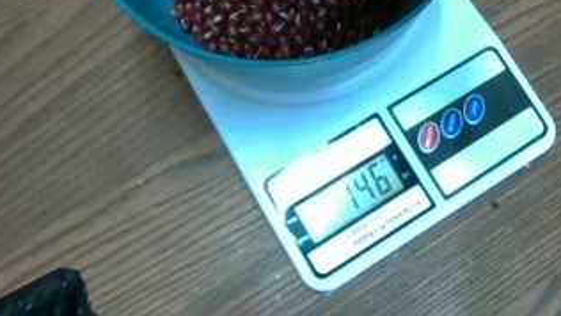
Q: Work out how far the spot at pixel (x=197, y=237) is from the camera's viewpoint. (Unit: mm)
A: 311 mm
Q: How far is the spot at pixel (x=98, y=180) located from the spot at pixel (x=355, y=75)? (Unit: mm)
A: 147 mm
Q: What's the distance between the spot at pixel (x=197, y=237) and the spot at pixel (x=181, y=150)? (Unit: mm)
A: 47 mm
Q: Tell me if the spot at pixel (x=265, y=252) is beyond 200 mm from the camera.
A: yes
Q: What's the distance to the spot at pixel (x=181, y=150) from the camera position? (Unit: mm)
A: 323 mm
Q: How far does the camera sit from the spot at pixel (x=249, y=176)? (Unit: mm)
A: 296 mm
